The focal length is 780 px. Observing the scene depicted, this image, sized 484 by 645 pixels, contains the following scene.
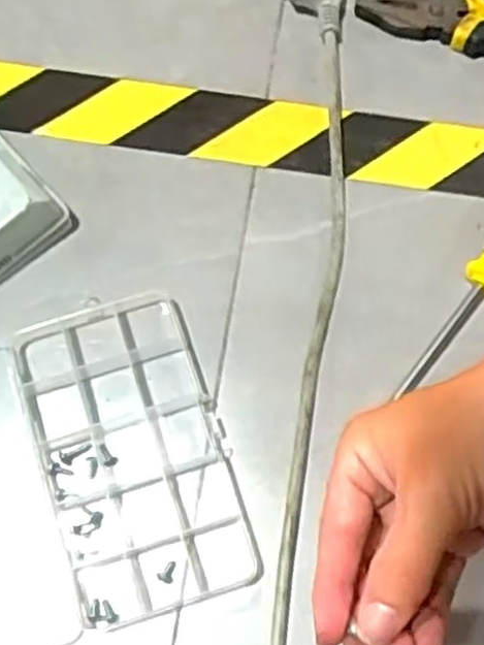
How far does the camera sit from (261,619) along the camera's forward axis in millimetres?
403

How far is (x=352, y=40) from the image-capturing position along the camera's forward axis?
1.713 feet

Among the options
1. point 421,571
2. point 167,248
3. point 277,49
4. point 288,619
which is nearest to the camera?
point 421,571

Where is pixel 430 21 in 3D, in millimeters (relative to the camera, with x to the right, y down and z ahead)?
(122, -193, 513)

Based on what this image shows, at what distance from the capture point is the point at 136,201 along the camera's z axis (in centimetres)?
48.4

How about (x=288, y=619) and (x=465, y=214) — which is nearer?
(x=288, y=619)

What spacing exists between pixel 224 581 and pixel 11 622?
0.375 feet

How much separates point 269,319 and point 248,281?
27mm

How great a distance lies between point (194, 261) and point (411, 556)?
248mm

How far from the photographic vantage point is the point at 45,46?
51.7 centimetres

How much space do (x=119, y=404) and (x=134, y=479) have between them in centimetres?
4.4

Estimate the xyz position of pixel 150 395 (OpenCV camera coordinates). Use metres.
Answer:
(-0.052, 0.042, 0.439)

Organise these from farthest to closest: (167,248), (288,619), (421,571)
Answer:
(167,248) → (288,619) → (421,571)

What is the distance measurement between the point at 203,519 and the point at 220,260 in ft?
0.510

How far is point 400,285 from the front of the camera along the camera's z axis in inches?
18.33

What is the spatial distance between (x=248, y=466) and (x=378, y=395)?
0.084 metres

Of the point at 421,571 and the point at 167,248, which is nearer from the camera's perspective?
the point at 421,571

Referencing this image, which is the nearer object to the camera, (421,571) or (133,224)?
(421,571)

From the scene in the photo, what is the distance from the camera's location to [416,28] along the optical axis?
0.517m

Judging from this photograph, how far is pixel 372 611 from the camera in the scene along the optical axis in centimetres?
27.6

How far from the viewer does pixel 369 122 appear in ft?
1.652

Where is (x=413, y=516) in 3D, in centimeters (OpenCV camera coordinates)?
(6.2, 7.0, 27.6)

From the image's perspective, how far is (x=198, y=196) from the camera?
1.589ft
